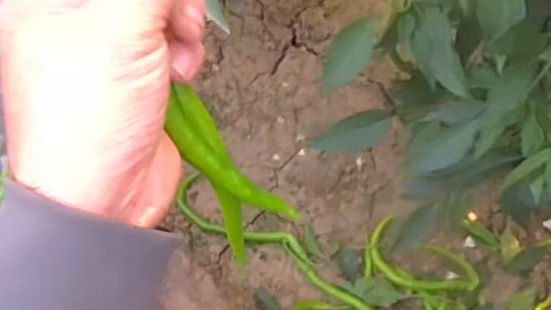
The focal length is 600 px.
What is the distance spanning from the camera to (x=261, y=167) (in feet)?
3.08

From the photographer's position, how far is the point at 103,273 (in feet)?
0.71

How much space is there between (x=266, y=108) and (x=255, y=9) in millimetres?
187

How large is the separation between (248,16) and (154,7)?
0.84 metres

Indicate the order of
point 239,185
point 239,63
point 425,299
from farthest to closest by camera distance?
point 239,63, point 425,299, point 239,185

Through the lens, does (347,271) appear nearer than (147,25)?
No

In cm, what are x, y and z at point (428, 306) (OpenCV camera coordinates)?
(21.5, 21.2, 84.8)

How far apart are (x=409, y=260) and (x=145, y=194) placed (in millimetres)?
713

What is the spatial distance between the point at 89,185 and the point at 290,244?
686 mm

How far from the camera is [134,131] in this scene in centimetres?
20.8

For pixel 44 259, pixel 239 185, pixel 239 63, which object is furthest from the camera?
pixel 239 63

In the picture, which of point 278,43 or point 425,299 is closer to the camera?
point 425,299

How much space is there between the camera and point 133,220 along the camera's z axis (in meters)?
0.23

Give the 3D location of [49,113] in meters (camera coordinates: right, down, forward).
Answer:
(-0.080, -0.015, 0.210)

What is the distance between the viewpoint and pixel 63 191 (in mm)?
207

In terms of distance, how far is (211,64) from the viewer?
3.196 feet

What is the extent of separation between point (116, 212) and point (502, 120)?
38.4 cm

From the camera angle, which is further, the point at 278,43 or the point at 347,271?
the point at 278,43

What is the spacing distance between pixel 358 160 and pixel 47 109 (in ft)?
2.47

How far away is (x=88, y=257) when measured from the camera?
8.33 inches

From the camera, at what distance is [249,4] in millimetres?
1036

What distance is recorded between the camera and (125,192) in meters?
0.22

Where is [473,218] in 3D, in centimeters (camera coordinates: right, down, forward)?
(29.3, 9.4, 89.6)
